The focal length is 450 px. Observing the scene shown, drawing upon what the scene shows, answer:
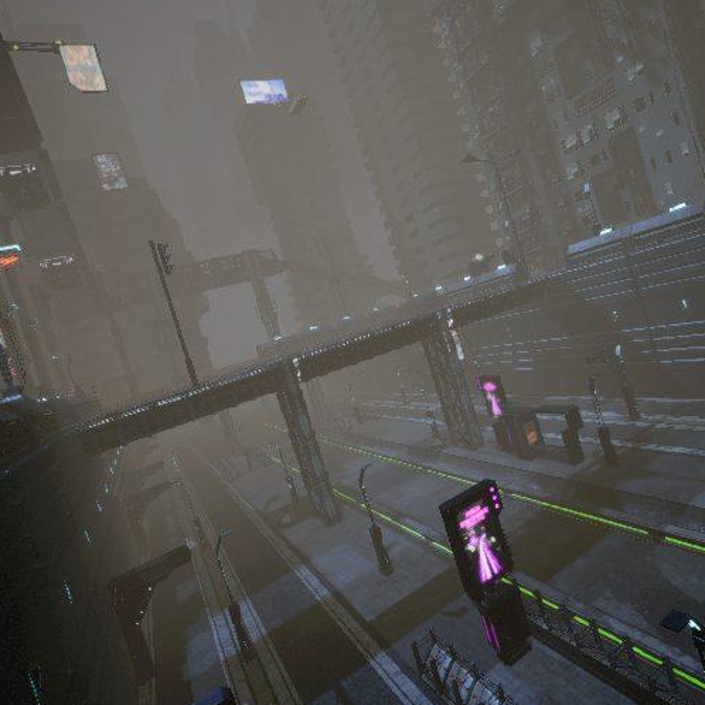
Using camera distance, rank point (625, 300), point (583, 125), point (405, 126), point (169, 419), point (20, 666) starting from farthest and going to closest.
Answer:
point (405, 126)
point (583, 125)
point (625, 300)
point (169, 419)
point (20, 666)

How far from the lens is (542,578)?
21698 millimetres

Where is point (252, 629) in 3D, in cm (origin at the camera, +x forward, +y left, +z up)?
(2338, 490, -1367)

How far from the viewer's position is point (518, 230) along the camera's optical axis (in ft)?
199

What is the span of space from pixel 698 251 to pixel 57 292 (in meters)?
72.0

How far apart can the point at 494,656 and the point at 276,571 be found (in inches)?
604

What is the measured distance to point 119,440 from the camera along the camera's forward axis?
2707 cm

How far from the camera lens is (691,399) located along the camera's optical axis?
33.8m

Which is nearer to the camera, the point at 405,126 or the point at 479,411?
the point at 479,411

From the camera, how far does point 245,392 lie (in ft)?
98.2

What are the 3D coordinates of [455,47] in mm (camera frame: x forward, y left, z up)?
(57114, -13548, 40111)

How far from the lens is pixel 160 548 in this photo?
38659 millimetres

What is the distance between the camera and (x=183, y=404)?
28.3 m

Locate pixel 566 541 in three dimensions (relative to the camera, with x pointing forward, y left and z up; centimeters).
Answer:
(2384, -1126, -982)

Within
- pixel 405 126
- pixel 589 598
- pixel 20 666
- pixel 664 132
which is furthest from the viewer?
pixel 405 126

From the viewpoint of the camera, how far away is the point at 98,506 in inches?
1069

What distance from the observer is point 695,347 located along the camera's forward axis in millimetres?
32600

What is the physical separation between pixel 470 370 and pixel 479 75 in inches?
1506

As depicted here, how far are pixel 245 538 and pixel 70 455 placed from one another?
1625cm

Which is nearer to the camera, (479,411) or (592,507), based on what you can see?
(592,507)

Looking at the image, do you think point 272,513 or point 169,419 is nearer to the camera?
point 169,419

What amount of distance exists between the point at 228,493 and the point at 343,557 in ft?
79.5

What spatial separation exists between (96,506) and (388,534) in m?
17.1
